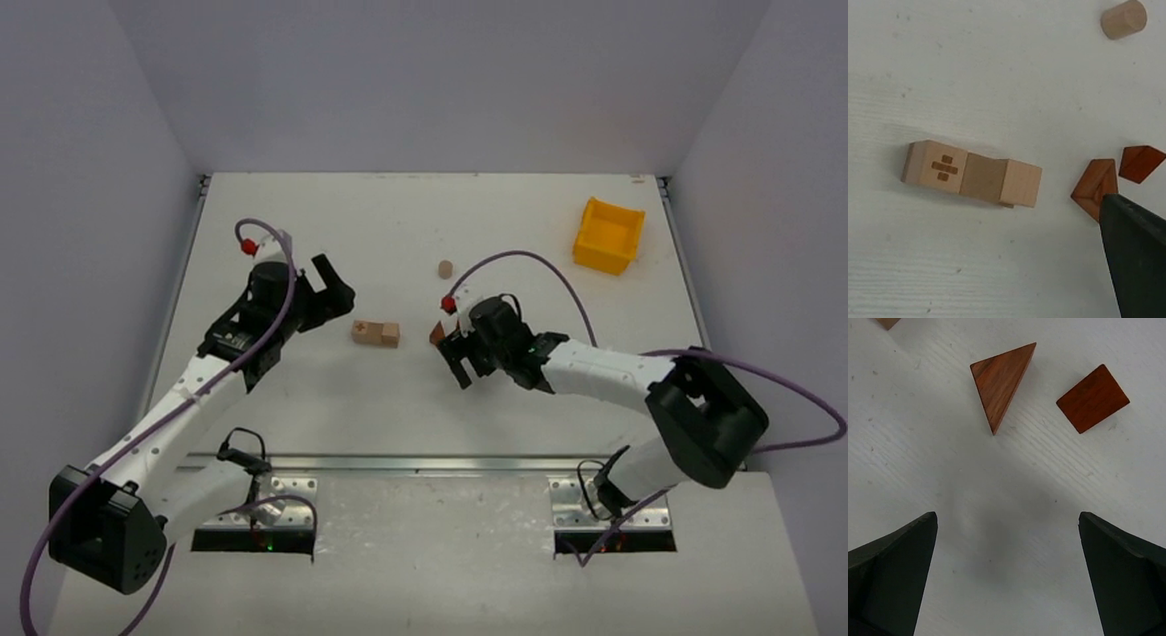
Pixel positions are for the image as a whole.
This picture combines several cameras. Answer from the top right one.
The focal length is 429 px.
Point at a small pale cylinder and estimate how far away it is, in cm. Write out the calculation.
Position in the image: (1123, 19)
Opposite edges: (1101, 28), (1145, 11)
Apparent span = sqrt((1145 - 1101)^2 + (28 - 11)^2) = 47 px
Physical span: about 4.1 cm
Depth = focal length * physical span / apparent span = 429 * 4.1 / 47 = 37.4 cm
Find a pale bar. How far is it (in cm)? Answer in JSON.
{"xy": [968, 173], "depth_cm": 28.9}
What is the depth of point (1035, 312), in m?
0.359
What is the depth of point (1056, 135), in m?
0.378
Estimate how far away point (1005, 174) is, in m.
0.301
